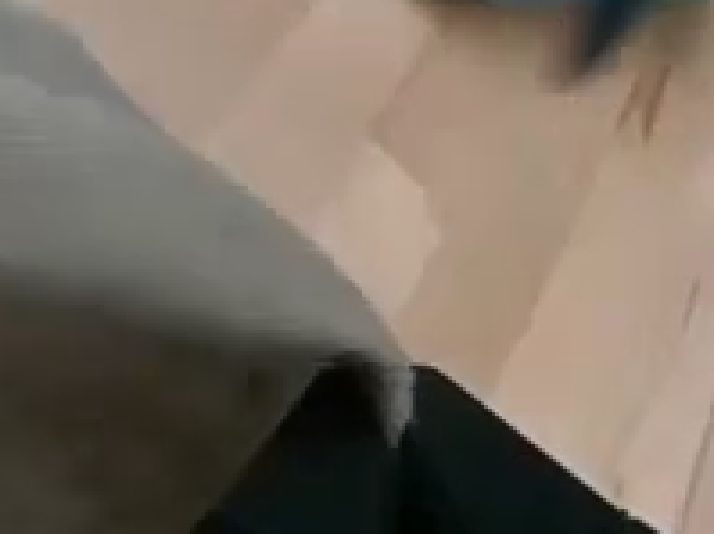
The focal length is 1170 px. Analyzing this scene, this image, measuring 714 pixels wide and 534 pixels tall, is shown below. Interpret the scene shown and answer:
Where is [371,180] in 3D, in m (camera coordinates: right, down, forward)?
(0.004, -0.033, 0.449)

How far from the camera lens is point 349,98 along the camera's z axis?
0.458 metres

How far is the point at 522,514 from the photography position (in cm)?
7.6

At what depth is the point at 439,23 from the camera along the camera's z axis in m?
0.507

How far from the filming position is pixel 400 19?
0.492m

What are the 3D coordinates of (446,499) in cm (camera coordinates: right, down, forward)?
(0.6, 1.5, 7.7)

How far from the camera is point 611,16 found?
0.145m

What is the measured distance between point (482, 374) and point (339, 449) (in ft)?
1.205

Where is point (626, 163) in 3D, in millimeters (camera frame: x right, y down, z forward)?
(122, -49, 550)

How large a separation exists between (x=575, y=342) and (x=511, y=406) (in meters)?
0.051

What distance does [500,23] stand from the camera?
1.746ft

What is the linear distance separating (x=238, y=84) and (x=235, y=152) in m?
0.029

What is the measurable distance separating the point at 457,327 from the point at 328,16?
0.135 m

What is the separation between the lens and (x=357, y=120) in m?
0.456

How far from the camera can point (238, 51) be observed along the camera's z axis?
0.433 metres

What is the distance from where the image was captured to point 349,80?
46.2 centimetres
